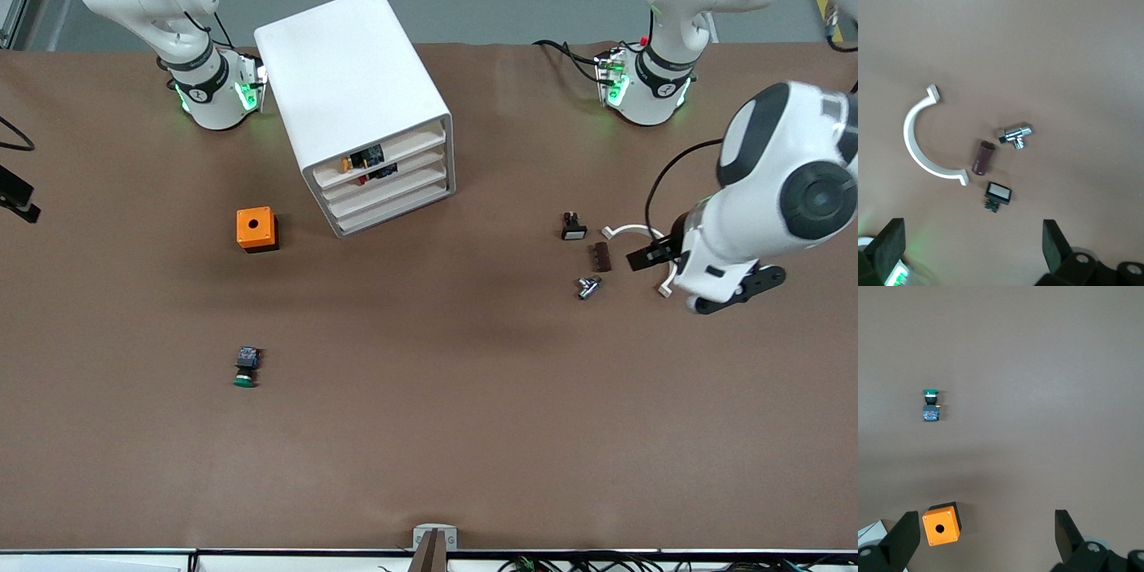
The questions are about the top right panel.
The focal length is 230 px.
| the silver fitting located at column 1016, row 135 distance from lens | 40.9 cm |
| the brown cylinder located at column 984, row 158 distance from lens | 42.9 cm |
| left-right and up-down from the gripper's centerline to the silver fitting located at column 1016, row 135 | right 5.9 cm, up 5.5 cm |
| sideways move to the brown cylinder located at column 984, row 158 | right 0.4 cm |
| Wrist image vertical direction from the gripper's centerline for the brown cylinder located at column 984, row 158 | up |
